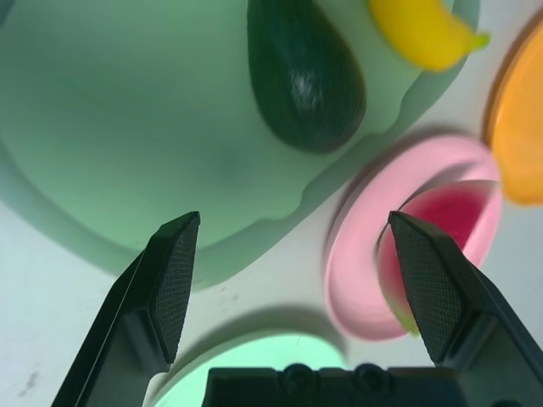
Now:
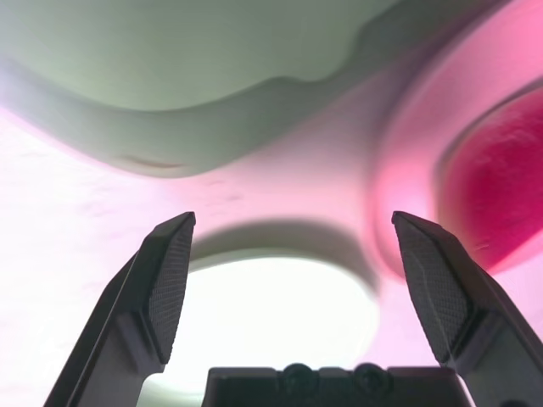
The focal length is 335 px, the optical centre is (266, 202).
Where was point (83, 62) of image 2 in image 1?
[117, 223]
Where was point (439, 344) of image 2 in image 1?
on the gripper
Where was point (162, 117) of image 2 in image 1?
hidden
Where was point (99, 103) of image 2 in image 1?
[125, 248]
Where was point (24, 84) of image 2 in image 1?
[72, 242]
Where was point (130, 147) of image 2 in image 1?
hidden
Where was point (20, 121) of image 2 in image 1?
[65, 268]
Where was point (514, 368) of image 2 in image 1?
on the gripper
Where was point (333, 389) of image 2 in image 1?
on the gripper
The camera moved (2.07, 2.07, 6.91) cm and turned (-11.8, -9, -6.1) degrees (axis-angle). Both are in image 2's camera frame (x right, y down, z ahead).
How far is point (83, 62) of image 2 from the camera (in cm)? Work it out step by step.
Match in image 1: (117, 223)
Lens distortion: small
Without the rotation = (117, 223) rotated by (11.8, 9, 6.1) degrees = (177, 142)
Shift in x = 177 - 83 = 94 px
Pixels from centre = 177 - 266 = -89 px
Depth = (focal length × move right - pixels from centre × move ahead) / shift = (335 × 2.07 - (-89) × 6.91) / 94 = (693.45 - (-614.99)) / 94 = 1308.44 / 94 = 13.9 cm
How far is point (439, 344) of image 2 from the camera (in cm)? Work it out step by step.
Match in image 1: it moves with the camera, so can't triangulate
Depth by eye ≈ 8.9 cm
